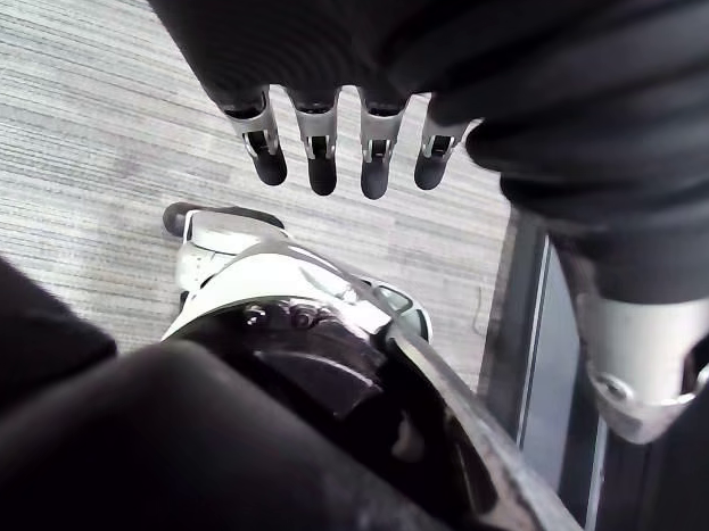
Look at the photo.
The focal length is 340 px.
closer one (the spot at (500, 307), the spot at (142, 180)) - The spot at (142, 180)
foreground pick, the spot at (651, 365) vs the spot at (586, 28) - The spot at (586, 28)
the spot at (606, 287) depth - 0.08m
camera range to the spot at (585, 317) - 0.09m
